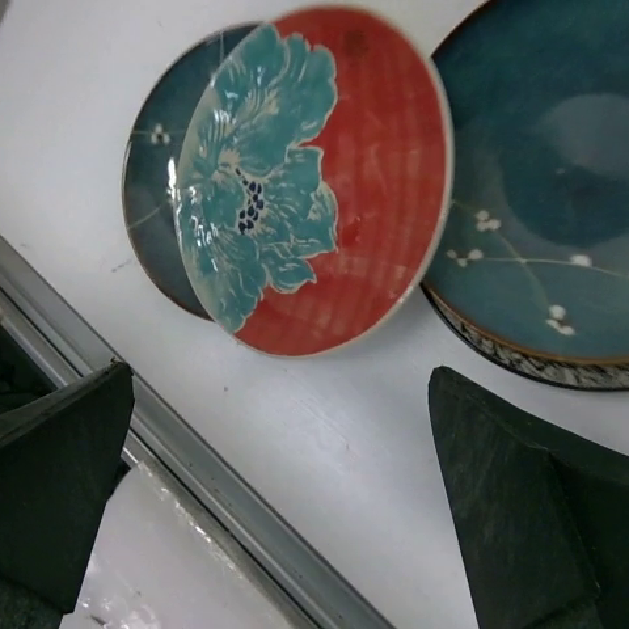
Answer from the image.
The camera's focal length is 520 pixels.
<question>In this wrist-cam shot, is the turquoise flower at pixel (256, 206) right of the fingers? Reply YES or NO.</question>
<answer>NO</answer>
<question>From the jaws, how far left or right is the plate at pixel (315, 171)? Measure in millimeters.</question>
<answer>right by 15 millimeters</answer>
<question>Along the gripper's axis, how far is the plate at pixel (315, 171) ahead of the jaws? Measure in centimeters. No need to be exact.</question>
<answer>20 centimeters</answer>
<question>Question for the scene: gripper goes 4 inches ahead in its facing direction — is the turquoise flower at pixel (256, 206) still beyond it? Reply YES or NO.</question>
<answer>YES</answer>
